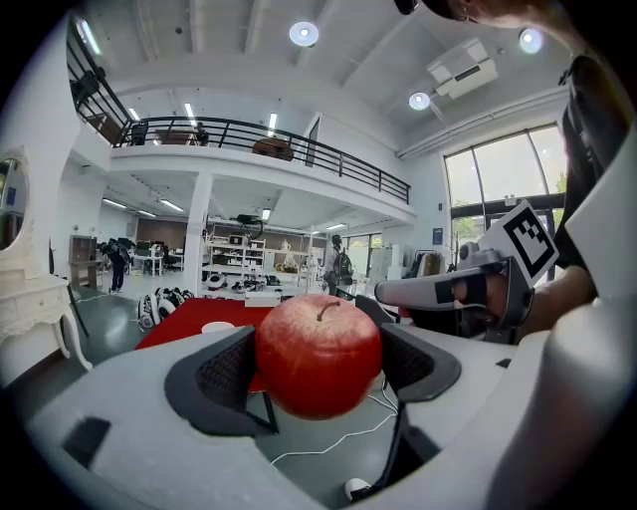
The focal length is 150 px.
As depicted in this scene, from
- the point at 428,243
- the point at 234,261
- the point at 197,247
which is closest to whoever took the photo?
the point at 197,247

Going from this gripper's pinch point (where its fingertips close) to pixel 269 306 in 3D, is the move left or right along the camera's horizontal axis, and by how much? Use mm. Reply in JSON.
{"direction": "left", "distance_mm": 357}

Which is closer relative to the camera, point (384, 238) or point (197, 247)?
point (197, 247)

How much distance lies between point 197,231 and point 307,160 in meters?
2.520

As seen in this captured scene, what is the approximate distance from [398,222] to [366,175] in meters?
1.954

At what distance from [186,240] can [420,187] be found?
237.73 inches

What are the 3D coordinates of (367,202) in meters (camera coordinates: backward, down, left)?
(-3.350, -1.186, -1.148)

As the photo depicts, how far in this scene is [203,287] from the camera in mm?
2393

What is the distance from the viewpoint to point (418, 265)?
11.868ft

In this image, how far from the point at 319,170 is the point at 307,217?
2.851 meters

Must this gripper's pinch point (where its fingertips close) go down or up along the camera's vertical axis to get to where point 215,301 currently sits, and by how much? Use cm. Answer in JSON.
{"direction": "down", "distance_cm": 29.4}

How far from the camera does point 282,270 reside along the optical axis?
285.7 cm

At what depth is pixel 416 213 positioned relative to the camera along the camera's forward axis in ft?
13.379

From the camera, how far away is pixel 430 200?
374.7 cm

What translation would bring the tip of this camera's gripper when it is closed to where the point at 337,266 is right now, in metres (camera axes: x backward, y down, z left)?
(-2.645, 0.195, -0.343)

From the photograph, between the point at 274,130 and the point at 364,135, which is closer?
the point at 274,130

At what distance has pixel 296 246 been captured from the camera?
7.451 meters

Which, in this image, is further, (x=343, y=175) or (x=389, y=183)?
(x=389, y=183)

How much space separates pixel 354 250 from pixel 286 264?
482.2 centimetres

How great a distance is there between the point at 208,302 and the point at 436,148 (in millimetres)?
6301

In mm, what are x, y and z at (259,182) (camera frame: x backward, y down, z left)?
(-2507, -1289, 1092)

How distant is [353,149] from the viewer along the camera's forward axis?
363.2 cm

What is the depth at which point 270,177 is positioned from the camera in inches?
97.61

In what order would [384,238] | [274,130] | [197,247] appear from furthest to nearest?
[384,238], [274,130], [197,247]

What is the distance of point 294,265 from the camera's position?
2.840m

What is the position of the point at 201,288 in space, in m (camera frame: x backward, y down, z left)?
(-2.195, 0.615, 2.039)

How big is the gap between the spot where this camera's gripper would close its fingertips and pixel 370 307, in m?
1.209
